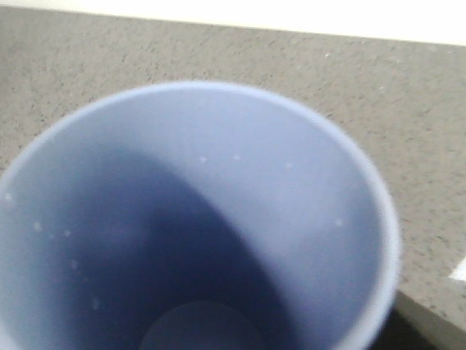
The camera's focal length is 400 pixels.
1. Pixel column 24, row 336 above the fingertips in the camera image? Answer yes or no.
No.
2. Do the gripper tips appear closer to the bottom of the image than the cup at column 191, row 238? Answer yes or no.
Yes.
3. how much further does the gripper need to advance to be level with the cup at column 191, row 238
Something like 0.022 m.
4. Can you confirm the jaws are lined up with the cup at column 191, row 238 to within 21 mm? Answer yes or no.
Yes
